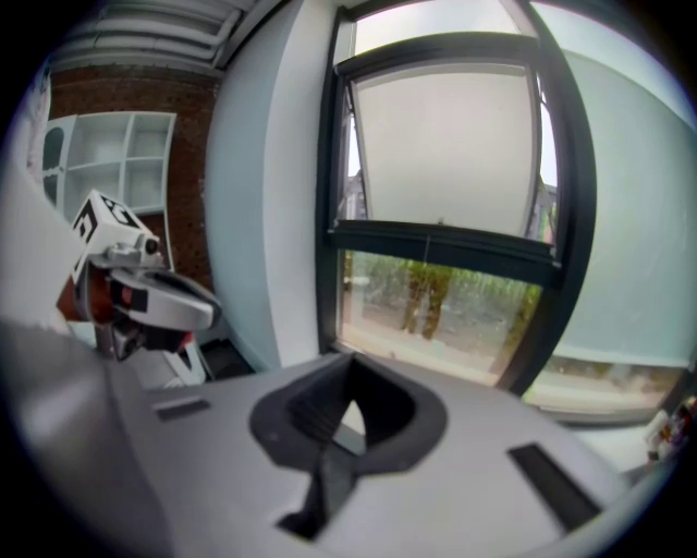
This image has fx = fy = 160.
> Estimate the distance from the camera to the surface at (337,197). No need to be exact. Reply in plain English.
Maybe 66 cm.
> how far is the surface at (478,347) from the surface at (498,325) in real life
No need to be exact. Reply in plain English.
It comes to 15 cm.
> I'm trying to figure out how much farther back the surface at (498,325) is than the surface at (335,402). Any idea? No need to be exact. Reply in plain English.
Depth difference is 48 cm.
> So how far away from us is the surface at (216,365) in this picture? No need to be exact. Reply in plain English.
About 105 cm.
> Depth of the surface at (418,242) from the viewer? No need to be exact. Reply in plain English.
The surface at (418,242) sits about 51 cm away.
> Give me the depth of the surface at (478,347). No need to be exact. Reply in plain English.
Looks like 64 cm.
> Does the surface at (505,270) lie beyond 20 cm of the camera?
yes
